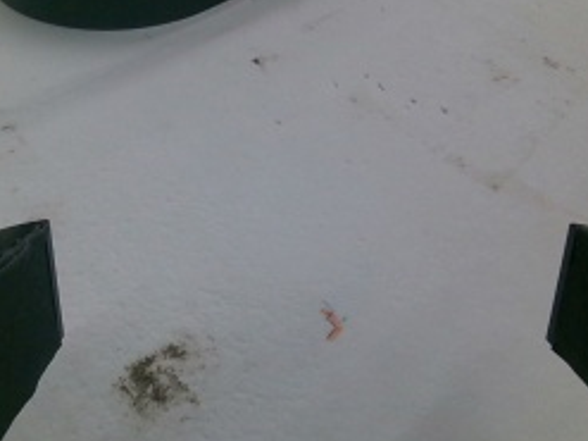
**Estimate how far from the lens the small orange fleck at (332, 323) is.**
17 cm.

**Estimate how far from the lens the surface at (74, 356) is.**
15 cm.

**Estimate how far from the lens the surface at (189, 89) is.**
23 cm.

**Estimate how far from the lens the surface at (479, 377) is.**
16 cm.

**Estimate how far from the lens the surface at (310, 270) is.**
18 cm.

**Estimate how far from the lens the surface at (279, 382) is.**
15 cm.

